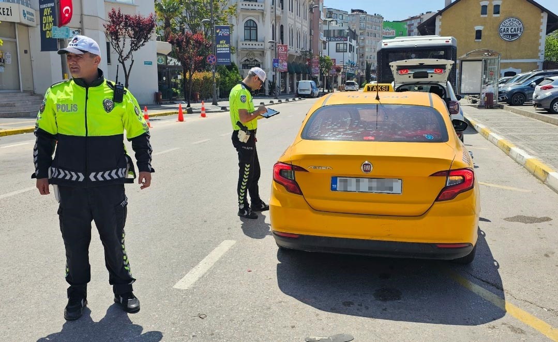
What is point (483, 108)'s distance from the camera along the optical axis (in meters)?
28.0

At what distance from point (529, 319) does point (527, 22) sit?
56493mm

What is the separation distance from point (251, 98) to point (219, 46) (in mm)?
30502

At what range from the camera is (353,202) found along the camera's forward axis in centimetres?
412

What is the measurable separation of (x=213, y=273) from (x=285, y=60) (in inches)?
1934

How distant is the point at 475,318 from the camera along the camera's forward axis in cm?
368

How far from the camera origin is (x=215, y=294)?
4.03m

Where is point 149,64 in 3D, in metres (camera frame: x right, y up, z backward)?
(-8.63, 7.07, -35.34)

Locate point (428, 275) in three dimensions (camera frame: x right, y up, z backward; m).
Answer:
(1.27, -0.88, -4.51)

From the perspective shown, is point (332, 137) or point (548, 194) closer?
point (332, 137)

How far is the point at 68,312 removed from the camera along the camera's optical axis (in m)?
3.60

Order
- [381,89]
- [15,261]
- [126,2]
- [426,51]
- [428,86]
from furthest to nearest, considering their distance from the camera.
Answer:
[126,2], [426,51], [428,86], [381,89], [15,261]

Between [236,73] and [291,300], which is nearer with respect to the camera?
[291,300]

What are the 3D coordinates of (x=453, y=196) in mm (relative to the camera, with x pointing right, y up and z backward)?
(1319, -193, -4008)

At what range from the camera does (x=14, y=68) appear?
27734 mm

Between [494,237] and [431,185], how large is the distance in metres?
2.11

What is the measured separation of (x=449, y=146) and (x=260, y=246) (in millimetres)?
2041

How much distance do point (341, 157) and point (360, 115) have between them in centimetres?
97

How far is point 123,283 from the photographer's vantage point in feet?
12.4

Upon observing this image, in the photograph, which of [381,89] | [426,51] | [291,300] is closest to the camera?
[291,300]

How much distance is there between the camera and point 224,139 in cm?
1483

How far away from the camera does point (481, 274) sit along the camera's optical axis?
454 centimetres

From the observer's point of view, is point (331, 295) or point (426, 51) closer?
point (331, 295)
